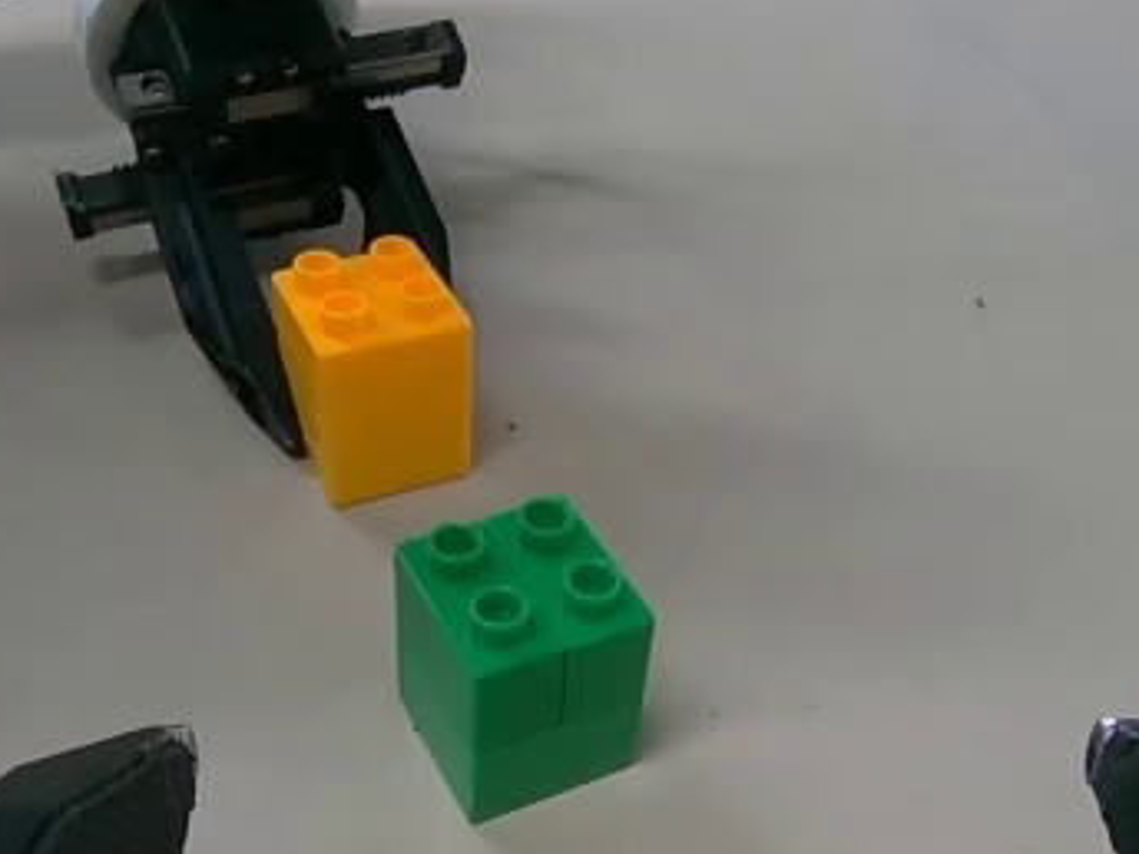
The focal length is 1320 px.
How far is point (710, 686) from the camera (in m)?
0.232
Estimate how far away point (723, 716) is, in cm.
22.7
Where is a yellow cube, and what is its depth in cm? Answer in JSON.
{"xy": [372, 326], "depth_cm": 23.6}
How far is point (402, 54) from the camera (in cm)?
28.8
